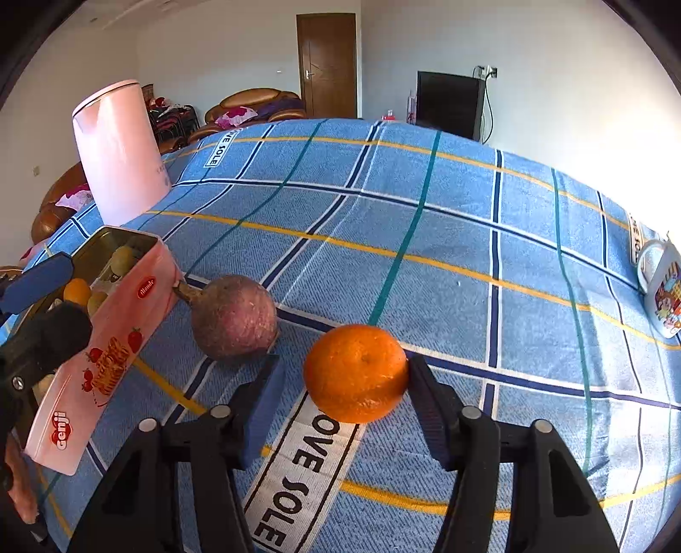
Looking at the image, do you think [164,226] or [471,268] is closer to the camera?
[471,268]

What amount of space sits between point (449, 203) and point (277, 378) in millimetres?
225

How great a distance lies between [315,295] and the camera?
0.172 metres

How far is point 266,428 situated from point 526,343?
158 millimetres

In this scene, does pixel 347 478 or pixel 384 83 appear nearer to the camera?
pixel 347 478

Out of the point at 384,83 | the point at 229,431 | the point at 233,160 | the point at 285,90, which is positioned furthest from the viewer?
the point at 285,90

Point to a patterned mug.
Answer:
(662, 289)

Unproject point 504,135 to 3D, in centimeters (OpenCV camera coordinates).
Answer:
(89.0, -87.8, 104.9)

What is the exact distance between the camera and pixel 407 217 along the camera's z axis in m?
0.231

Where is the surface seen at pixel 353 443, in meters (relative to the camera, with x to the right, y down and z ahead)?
(0.005, 0.071, 0.109)

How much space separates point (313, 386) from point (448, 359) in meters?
0.078

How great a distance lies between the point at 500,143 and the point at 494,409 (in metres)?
1.567

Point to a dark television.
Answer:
[449,104]

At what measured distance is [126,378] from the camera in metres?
0.126

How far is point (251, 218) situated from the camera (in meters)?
0.242

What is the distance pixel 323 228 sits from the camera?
22.3cm

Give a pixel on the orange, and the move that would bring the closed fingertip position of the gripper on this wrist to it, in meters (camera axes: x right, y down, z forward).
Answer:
[356, 373], offset (0.004, -0.004, -0.028)

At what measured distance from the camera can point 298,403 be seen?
0.123 meters

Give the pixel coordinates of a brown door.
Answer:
(328,64)

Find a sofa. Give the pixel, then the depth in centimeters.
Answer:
(251, 104), 265.9 centimeters

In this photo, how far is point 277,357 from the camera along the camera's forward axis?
109 millimetres

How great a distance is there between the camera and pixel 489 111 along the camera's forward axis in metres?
1.063
